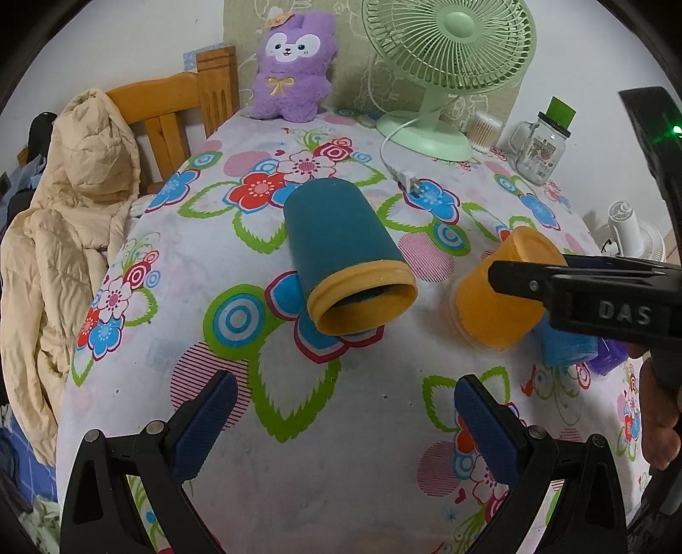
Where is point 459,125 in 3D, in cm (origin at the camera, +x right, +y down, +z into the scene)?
(24.6, -36.6, 43.0)

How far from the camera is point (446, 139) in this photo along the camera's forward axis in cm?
34.7

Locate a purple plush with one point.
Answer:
(292, 68)

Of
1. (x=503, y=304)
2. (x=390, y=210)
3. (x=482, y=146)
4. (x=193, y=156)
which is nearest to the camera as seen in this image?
(x=503, y=304)

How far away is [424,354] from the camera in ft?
0.571

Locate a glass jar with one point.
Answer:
(539, 147)

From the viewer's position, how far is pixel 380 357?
6.69 inches

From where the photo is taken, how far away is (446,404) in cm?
15.6

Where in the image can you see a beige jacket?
[64, 239]

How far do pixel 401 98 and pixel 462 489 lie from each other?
592 mm

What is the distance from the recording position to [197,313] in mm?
170

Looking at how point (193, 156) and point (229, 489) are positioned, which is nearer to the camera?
point (229, 489)

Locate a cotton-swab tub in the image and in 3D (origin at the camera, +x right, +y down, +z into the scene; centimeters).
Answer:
[482, 132], at (26.3, -31.3, 37.4)

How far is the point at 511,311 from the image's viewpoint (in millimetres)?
140

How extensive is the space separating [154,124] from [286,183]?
0.463 metres

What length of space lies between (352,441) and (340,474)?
0.073 ft

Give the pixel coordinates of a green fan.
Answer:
(448, 47)

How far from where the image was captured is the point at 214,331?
16.5cm

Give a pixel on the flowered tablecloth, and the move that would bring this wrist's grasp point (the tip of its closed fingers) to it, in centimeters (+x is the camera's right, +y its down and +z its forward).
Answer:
(264, 469), offset (-4.6, 6.5, -0.7)

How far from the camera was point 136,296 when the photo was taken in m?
0.169

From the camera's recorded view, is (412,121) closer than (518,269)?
No

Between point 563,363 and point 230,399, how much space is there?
24.8 cm

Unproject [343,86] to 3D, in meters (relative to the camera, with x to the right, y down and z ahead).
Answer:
(0.000, -0.410, 0.388)
